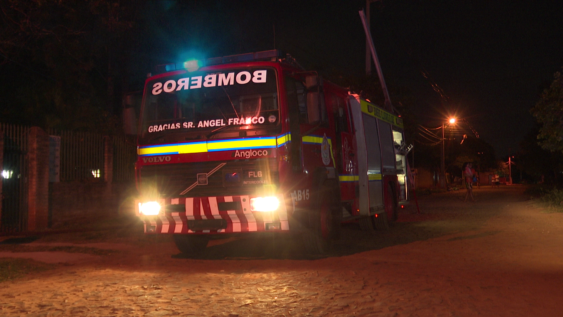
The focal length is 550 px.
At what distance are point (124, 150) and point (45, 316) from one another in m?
12.7

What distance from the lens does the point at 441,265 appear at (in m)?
8.32

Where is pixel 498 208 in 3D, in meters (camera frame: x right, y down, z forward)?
(8.42, 1.95, 21.42)

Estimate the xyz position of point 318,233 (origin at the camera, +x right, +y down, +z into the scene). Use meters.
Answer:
(0.63, 1.26, 9.34)

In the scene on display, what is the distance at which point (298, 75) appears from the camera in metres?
8.74

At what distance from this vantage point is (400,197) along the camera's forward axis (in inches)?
590

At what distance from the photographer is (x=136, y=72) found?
2691cm

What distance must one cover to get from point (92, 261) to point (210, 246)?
2672mm

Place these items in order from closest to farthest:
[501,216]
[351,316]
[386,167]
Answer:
[351,316] → [386,167] → [501,216]

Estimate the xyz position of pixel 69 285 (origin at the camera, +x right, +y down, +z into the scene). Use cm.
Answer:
(-279, 167, 727)

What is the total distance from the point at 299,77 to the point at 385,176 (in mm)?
5205

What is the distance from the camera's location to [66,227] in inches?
589

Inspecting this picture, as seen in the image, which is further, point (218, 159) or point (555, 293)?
point (218, 159)

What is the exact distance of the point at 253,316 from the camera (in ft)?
18.1

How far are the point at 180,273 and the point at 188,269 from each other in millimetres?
372

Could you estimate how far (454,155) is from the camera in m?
63.7

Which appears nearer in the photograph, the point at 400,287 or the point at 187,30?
the point at 400,287

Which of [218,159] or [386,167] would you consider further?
[386,167]

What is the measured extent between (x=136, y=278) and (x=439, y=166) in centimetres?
6195

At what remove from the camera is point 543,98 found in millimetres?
21156

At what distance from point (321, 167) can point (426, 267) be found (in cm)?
234

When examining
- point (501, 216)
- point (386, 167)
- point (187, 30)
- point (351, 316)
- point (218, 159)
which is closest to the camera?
point (351, 316)

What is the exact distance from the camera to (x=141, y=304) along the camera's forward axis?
608cm
